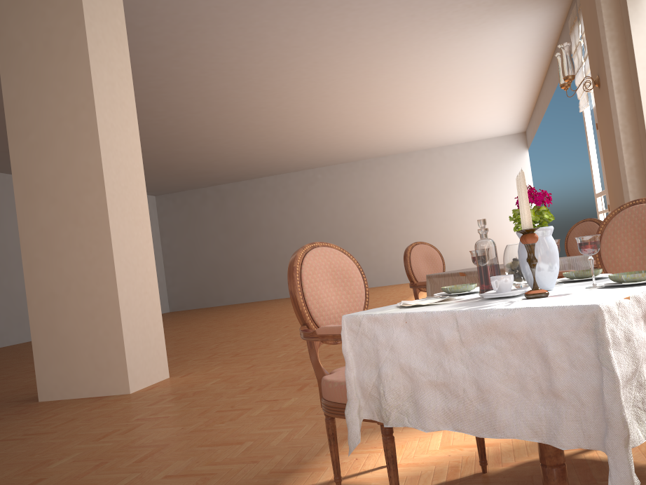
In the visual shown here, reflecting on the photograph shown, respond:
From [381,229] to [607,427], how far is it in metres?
18.2

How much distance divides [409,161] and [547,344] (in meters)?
18.2

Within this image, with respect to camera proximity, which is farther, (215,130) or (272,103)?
(215,130)

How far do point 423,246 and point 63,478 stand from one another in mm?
3124

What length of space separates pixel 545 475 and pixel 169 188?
19.3m

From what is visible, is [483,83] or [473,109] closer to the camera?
[483,83]

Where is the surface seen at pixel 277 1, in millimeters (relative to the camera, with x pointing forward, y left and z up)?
(7343, 531, 2840)

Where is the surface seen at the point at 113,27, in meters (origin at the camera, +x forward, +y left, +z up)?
(5.68, 1.90, 1.95)

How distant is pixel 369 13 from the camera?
807cm

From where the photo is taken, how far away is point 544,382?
1362mm

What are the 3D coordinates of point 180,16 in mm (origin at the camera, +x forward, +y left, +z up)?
(7420, 1693, 2684)

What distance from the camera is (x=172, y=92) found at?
33.7ft

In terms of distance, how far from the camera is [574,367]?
131cm

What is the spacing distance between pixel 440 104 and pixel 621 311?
12.7 m

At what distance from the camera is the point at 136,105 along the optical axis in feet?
35.2

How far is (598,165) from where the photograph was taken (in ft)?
25.8

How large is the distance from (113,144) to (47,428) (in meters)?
2.43

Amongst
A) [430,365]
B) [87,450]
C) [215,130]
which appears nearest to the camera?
[430,365]

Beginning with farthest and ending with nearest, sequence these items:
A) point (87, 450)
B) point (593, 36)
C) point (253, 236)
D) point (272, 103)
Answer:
point (253, 236) → point (272, 103) → point (593, 36) → point (87, 450)

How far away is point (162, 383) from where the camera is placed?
5.44 m

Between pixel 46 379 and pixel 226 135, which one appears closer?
pixel 46 379

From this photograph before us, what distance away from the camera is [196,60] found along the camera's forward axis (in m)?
8.95

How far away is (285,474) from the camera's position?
2547 mm
